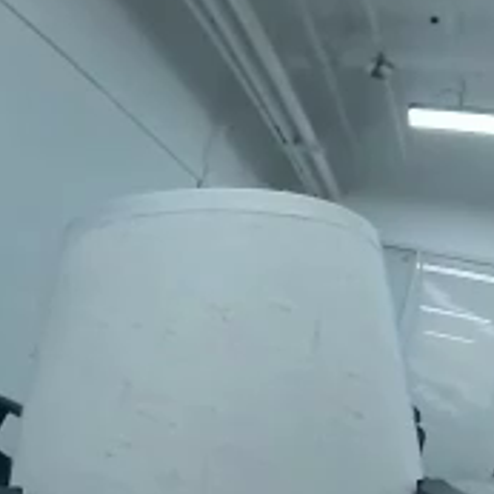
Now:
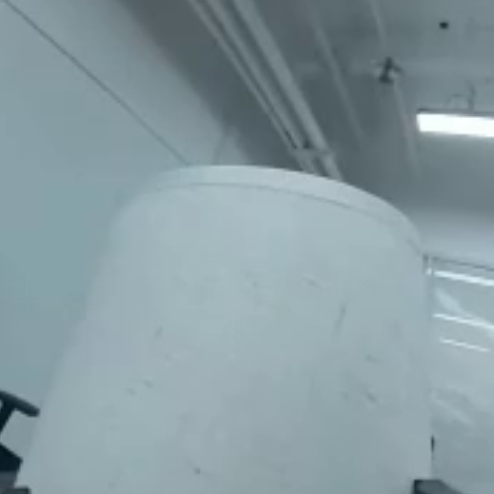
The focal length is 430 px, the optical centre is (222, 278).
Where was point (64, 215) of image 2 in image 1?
[54, 213]
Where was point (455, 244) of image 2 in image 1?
[444, 238]
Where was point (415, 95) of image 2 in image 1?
[406, 90]
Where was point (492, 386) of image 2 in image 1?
[481, 378]
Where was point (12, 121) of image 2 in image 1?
[1, 117]
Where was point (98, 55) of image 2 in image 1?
[88, 49]
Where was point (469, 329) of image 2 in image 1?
[459, 323]
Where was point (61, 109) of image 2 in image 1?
[50, 105]
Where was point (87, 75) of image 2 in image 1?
[76, 69]
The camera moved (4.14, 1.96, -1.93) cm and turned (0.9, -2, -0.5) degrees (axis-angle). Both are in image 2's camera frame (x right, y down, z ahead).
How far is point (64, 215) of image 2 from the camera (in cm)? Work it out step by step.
In image 1: (54, 213)
Lens distortion: too large to triangulate
Depth ≈ 205.9 cm
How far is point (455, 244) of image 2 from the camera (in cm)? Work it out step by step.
In image 1: (444, 238)
Lens distortion: too large to triangulate
Depth ≈ 351.3 cm
